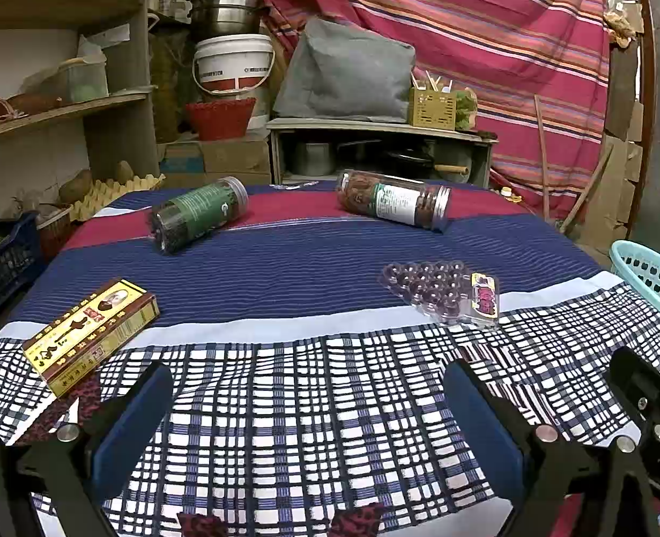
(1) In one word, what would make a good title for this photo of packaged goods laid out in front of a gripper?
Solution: Groceries
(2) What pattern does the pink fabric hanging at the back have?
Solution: multicoloured stripes
(3) What depth does the camera see the green-label jar at column 197, row 215 at (inches)? Format: JSON
Solution: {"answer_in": 14.2}
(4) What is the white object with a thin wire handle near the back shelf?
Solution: a plastic bucket
